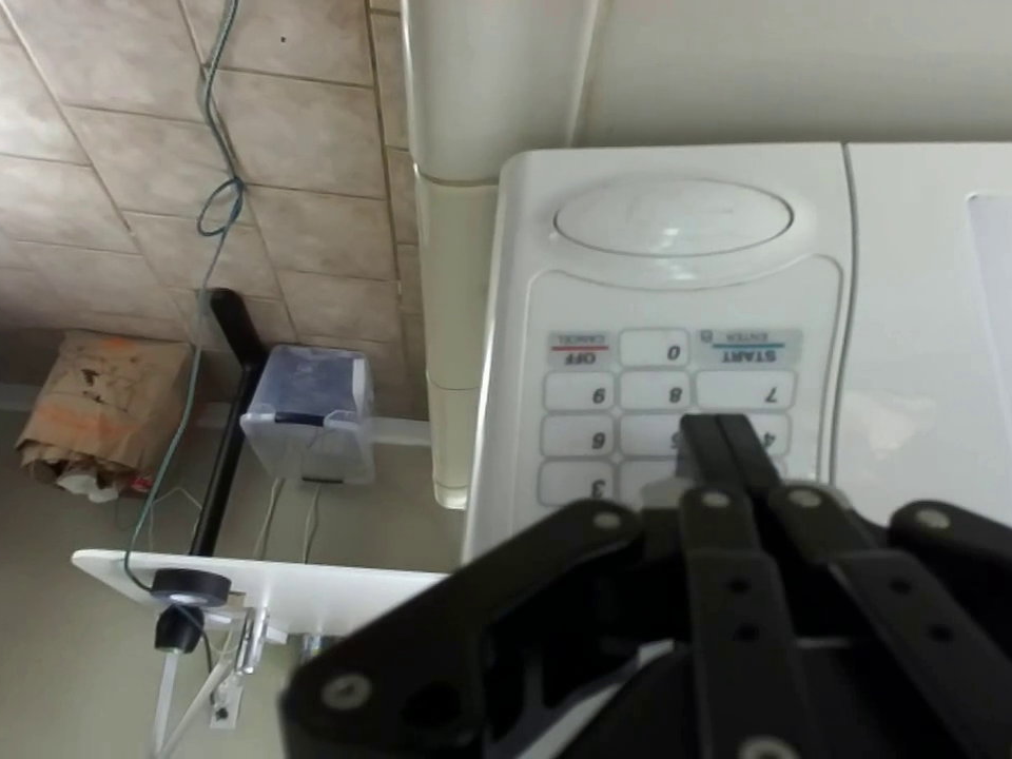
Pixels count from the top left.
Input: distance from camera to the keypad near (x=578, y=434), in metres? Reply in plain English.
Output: The keypad near (x=578, y=434) lies at roughly 0.185 m from the camera.
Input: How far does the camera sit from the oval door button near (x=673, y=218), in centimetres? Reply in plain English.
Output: Relative to the camera, the oval door button near (x=673, y=218) sits at a depth of 20.9 cm.
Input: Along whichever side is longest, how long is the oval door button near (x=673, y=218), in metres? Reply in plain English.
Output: The length of the oval door button near (x=673, y=218) is about 0.064 m.
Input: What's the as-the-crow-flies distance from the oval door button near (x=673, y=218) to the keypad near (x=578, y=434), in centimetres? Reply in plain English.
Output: The distance from the oval door button near (x=673, y=218) to the keypad near (x=578, y=434) is 6.7 cm.
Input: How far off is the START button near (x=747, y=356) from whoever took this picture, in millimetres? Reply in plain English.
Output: From where the picture was taken, the START button near (x=747, y=356) is about 190 mm away.
